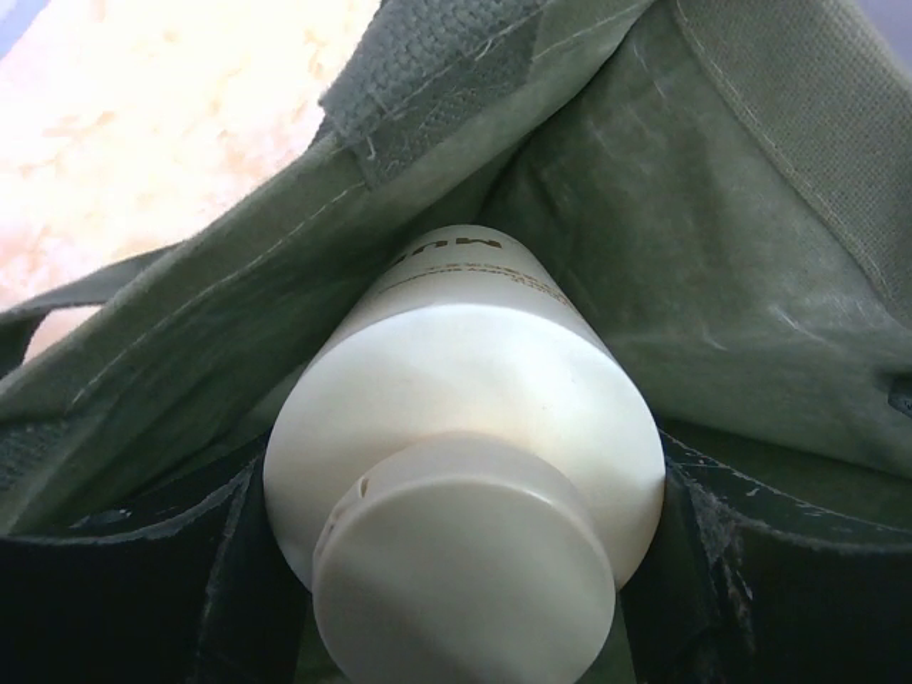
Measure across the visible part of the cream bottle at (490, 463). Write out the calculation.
Physical span: about 5.9 cm
Opposite edges: (313, 605), (617, 364)
Span in the image = sqrt((617 - 313)^2 + (605 - 364)^2) = 388 px
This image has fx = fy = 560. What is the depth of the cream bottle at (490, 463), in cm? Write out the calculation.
Distance = focal length * physical span / span in the image = 560 * 5.9 / 388 = 8.5 cm
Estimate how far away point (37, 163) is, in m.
0.37
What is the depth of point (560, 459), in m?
0.09
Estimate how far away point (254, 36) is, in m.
0.39
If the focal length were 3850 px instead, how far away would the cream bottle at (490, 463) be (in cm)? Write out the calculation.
Distance = focal length * physical span / span in the image = 3850 * 5.9 / 388 = 58.5 cm
